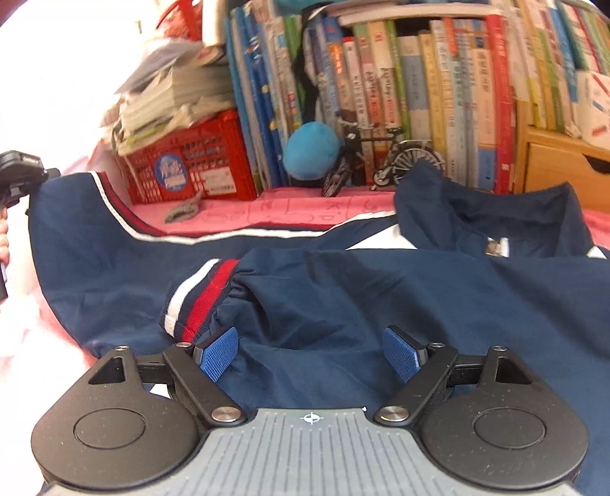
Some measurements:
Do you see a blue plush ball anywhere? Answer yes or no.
yes
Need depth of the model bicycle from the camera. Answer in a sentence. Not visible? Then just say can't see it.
The model bicycle appears at a camera distance of 34.4 cm.
